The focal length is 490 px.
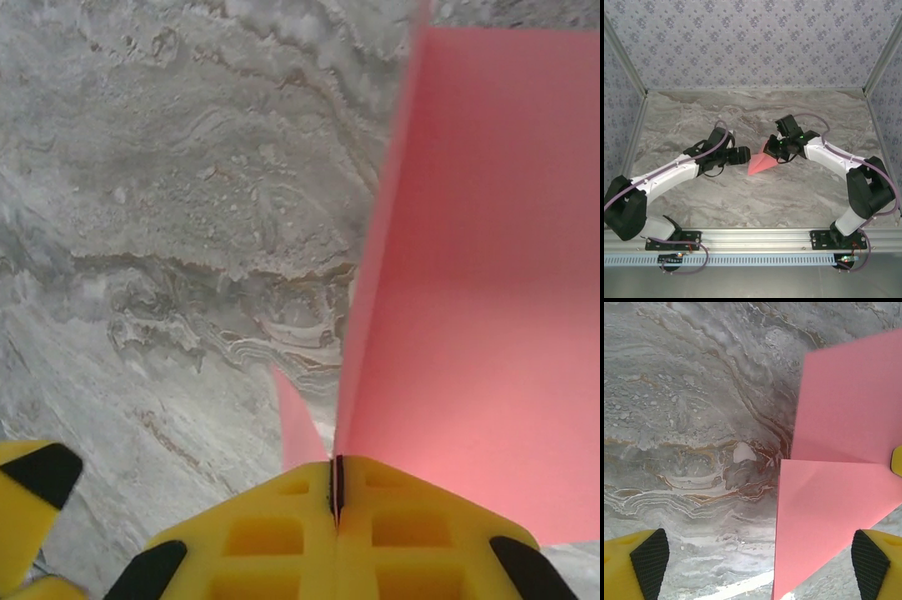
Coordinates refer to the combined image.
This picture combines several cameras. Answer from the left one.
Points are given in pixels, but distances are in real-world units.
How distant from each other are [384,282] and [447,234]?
0.03 m

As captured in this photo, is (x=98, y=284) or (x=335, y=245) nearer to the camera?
(x=335, y=245)

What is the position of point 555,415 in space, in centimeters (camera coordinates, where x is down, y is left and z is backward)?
(3.9, -8.6, -15.7)

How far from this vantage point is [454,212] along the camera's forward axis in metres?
0.16

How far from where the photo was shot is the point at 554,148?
14.0 cm

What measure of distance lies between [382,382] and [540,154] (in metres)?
0.10

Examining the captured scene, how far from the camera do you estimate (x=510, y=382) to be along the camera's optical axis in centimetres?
16.4

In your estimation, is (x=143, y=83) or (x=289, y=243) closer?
(x=289, y=243)

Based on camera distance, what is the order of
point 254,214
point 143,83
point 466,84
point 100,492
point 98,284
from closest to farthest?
1. point 466,84
2. point 254,214
3. point 143,83
4. point 98,284
5. point 100,492

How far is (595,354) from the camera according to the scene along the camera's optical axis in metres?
0.15

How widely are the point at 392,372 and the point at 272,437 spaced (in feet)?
0.32

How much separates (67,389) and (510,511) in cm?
36.9

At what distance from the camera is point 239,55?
0.21 meters

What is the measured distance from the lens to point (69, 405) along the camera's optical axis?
0.43 metres

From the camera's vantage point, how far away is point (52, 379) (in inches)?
17.27

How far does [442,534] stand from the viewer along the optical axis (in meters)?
0.07

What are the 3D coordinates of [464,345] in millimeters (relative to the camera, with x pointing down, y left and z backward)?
(16, -59, -172)
